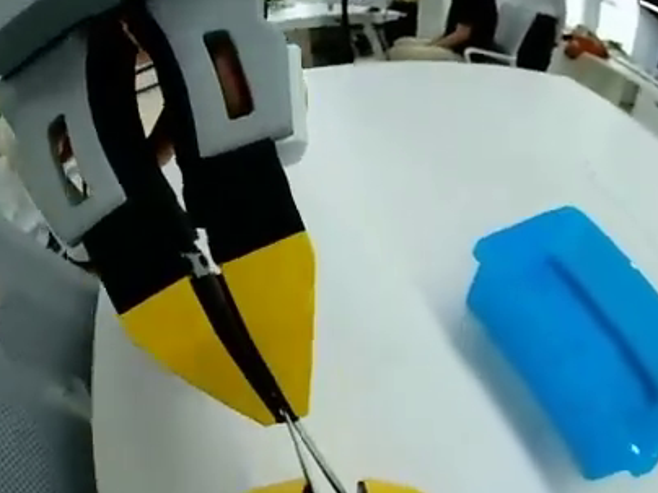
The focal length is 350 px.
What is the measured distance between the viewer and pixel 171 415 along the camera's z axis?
0.17 m

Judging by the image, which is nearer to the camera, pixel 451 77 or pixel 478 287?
pixel 478 287

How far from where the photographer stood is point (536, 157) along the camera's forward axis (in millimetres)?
374

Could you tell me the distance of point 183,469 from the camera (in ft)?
0.49

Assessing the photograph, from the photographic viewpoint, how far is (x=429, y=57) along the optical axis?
162.0 cm

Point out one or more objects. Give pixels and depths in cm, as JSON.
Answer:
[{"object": "thin dark tweezers", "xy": [236, 332], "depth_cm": 7.8}]

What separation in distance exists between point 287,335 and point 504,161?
375 mm

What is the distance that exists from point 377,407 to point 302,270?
136mm

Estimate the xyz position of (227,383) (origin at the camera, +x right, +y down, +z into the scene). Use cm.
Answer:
(-2.4, 3.1, 7.4)

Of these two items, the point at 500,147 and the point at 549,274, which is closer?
the point at 549,274

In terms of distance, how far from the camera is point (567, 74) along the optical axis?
6.773 feet

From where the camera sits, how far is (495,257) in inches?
7.79

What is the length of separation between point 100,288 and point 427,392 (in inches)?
10.78

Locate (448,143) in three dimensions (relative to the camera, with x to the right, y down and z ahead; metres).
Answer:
(0.141, -0.128, 0.385)

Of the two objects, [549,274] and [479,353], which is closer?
[479,353]

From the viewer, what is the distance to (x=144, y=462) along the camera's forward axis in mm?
150

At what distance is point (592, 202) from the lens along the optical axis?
1.017 ft

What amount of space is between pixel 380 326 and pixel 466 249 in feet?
0.33
